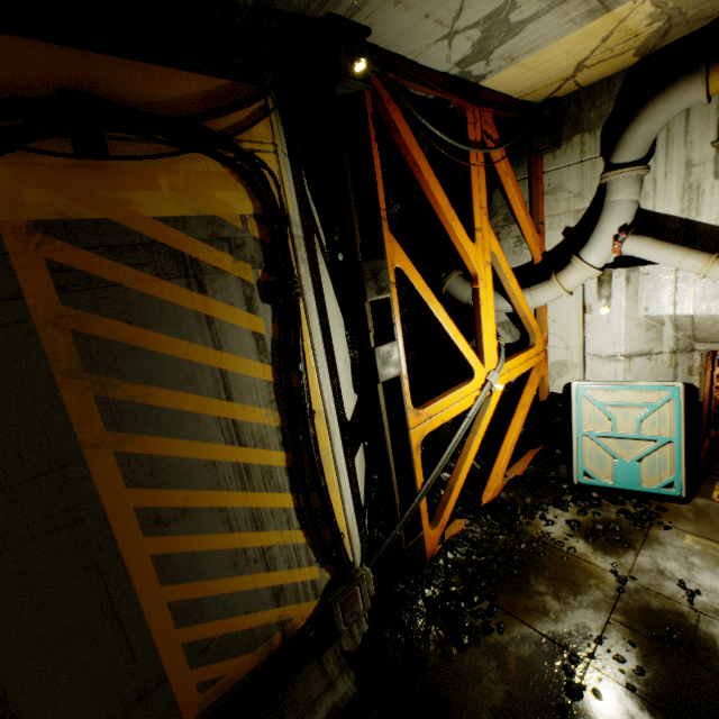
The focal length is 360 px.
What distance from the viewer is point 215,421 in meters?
3.26

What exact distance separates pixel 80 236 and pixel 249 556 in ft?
10.4

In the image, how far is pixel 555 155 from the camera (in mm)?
6832

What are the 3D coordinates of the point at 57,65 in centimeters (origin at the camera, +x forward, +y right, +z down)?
(239, -201, -195)

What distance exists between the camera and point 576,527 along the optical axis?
6.04m

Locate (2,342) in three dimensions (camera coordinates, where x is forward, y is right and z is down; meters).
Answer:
(2.33, -2.31, -0.11)

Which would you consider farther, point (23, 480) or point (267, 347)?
point (267, 347)

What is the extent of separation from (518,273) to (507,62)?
4003 mm

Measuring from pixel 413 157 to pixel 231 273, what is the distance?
9.88 ft

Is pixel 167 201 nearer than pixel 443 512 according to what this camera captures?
Yes

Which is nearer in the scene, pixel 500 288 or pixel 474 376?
pixel 474 376

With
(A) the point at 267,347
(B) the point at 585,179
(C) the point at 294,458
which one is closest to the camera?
(A) the point at 267,347

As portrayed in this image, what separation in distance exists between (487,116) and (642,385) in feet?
17.2

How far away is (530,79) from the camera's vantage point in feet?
18.3

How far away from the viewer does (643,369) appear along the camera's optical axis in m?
6.53

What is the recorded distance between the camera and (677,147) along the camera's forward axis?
560cm

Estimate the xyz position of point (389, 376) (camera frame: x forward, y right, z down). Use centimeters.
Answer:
(464, 38, 22)

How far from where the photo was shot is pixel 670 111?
514cm

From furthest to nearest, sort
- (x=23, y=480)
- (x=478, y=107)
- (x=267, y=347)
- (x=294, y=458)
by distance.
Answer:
(x=478, y=107) > (x=294, y=458) > (x=267, y=347) > (x=23, y=480)

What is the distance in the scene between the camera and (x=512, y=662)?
13.9ft

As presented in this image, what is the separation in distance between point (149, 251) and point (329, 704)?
202 inches

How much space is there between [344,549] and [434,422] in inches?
86.0

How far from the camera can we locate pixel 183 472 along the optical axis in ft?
10.2
